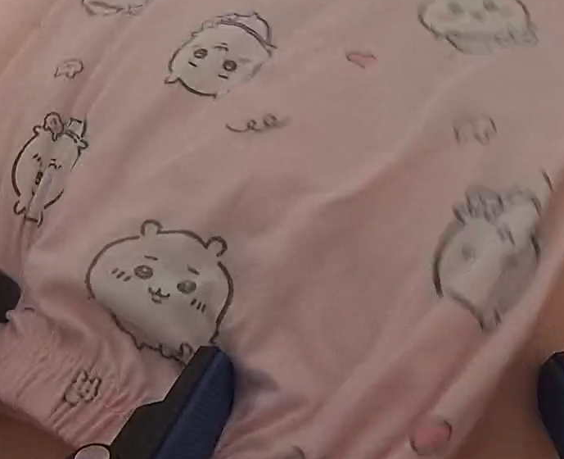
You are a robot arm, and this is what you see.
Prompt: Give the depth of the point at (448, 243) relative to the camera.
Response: About 4.7 inches

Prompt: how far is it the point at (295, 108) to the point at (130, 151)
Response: About 2.1 inches

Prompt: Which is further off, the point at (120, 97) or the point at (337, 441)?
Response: The point at (120, 97)

